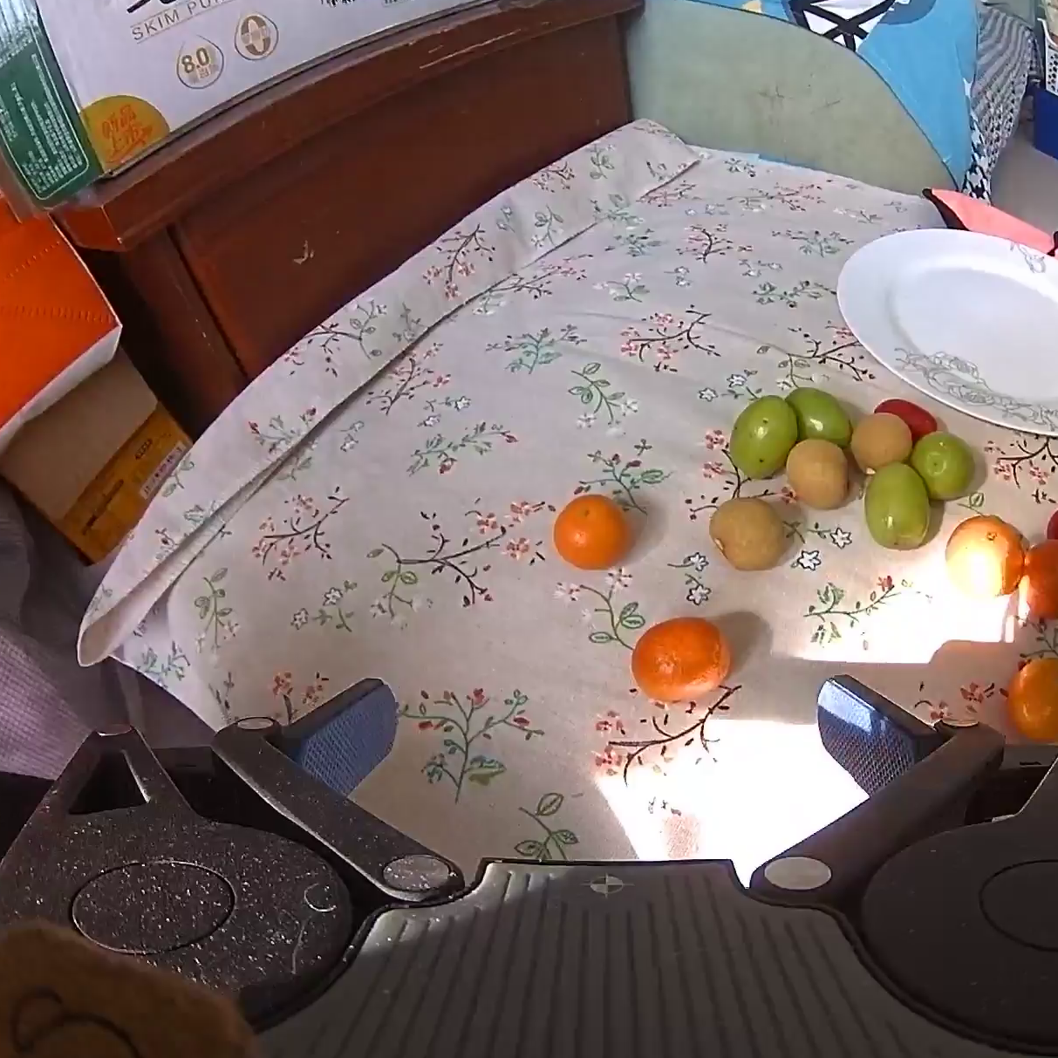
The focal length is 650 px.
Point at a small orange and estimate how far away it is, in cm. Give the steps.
Location: (683, 654)
Endpoints: (632, 664), (730, 653)
Size in the image = sqrt((730 - 632)**2 + (664 - 653)**2) = 99 px
Actual size ~ 3.3 cm
Depth = focal length * actual size / size in the image = 650 * 3.3 / 99 = 21.7 cm
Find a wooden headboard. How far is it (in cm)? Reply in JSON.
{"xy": [266, 217], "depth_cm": 29.5}
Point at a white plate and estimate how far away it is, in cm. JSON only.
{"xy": [983, 324], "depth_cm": 33.1}
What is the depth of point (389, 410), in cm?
34.7
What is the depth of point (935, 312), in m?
0.34
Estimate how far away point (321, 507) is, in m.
0.30
